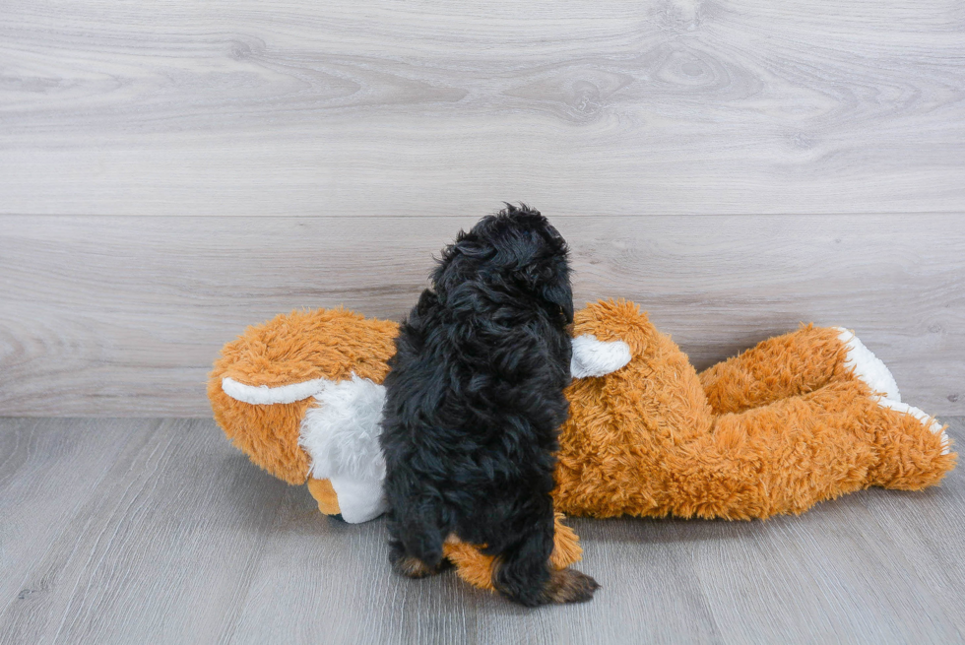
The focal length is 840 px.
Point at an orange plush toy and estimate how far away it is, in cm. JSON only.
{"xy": [610, 430], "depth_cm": 61.8}
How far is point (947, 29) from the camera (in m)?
0.676
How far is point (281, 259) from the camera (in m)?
0.725
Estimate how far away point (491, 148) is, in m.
0.692
